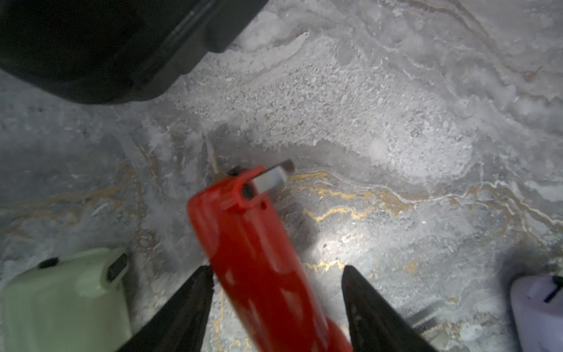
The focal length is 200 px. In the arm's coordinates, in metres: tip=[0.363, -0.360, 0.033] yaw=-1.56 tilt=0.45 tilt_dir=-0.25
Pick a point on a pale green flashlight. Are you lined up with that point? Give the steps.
Pale green flashlight: at (61, 299)
Where the gripper would land: (277, 277)
Gap right in the image ≈ -0.086 m
Gap up in the image ≈ 0.004 m
Image right, in the arm's axes = (cos(yaw), sin(yaw)) = (cos(-1.56), sin(-1.56)) = (0.011, -1.000)
Image up, in the arm's axes = (-sin(yaw), cos(yaw)) = (1.000, 0.011)
Move = gap right × image right + gap up × image up = -0.086 × (0.011, -1.000) + 0.004 × (1.000, 0.011) = (0.003, 0.086) m
Goal = tip + move = (0.363, -0.360) + (0.003, 0.086) = (0.366, -0.274) m
Distance to move = √(0.003² + 0.086²) = 0.086 m
Lined up (within 0.02 m)? 0.086 ≥ 0.02, so no
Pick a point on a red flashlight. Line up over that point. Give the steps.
Red flashlight: at (258, 258)
Where the gripper would land: (277, 277)
Gap right in the image ≈ -0.009 m
Gap up in the image ≈ 0.018 m
Image right, in the arm's axes = (cos(yaw), sin(yaw)) = (cos(-1.56), sin(-1.56)) = (0.011, -1.000)
Image up, in the arm's axes = (-sin(yaw), cos(yaw)) = (1.000, 0.011)
Move = gap right × image right + gap up × image up = -0.009 × (0.011, -1.000) + 0.018 × (1.000, 0.011) = (0.018, 0.009) m
Goal = tip + move = (0.363, -0.360) + (0.018, 0.009) = (0.381, -0.351) m
Distance to move = √(0.018² + 0.009²) = 0.02012 m
Lined up to begin with (within 0.02 m)? 0.02012 ≥ 0.02, so no
